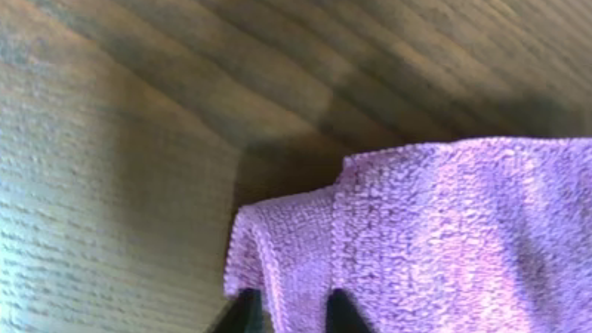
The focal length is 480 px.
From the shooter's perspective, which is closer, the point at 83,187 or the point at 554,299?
the point at 83,187

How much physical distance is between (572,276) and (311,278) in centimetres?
9.8

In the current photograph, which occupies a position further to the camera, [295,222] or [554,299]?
[554,299]

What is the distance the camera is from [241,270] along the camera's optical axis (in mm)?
163

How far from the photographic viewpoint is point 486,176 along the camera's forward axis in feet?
0.53

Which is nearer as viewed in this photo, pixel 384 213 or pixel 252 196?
pixel 384 213

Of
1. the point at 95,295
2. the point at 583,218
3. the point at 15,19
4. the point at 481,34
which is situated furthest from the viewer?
the point at 481,34

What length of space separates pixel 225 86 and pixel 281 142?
0.03m

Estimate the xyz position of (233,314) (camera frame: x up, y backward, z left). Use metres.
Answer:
(-0.024, -0.080, 0.010)

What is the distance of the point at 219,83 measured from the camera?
0.533ft

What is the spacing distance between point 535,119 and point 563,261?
7.8 cm

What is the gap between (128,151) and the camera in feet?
0.50

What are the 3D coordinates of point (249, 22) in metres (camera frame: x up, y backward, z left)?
(0.050, -0.164, 0.016)

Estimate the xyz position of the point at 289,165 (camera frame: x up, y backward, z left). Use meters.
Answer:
(0.001, -0.177, 0.003)

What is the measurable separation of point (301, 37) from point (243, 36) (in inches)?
0.86

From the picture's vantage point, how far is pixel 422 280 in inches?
6.14

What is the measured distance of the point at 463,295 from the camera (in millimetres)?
162

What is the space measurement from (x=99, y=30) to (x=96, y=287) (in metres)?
0.08

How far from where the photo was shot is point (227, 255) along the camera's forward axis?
6.76 inches

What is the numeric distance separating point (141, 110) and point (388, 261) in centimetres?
9.2

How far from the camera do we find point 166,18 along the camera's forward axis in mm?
152

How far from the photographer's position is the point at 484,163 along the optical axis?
16.2 centimetres

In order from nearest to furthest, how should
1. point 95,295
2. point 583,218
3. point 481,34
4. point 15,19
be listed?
1. point 15,19
2. point 95,295
3. point 583,218
4. point 481,34
